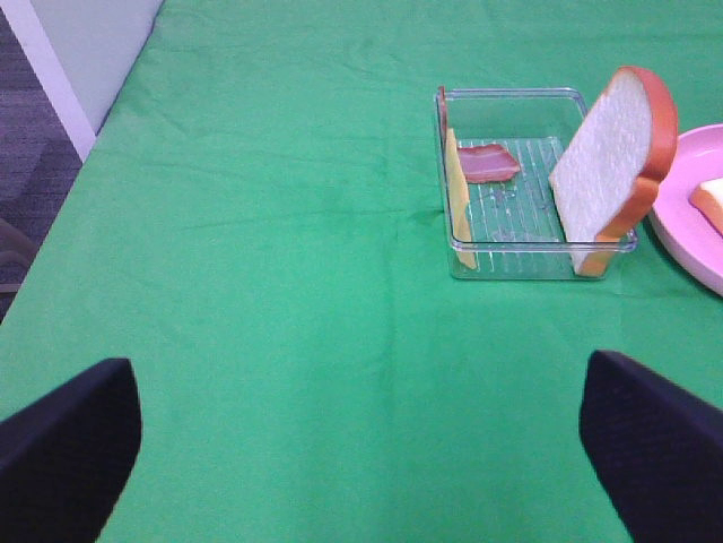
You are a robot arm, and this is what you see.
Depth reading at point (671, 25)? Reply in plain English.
Close to 67.7 centimetres.

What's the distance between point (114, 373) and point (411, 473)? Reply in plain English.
About 27.7 centimetres.

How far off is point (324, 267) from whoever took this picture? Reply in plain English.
Maybe 45.1 centimetres.

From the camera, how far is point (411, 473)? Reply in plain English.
Roughly 34.7 centimetres from the viewpoint.

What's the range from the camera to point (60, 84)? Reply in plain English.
The camera is 52.6 centimetres from point (60, 84).

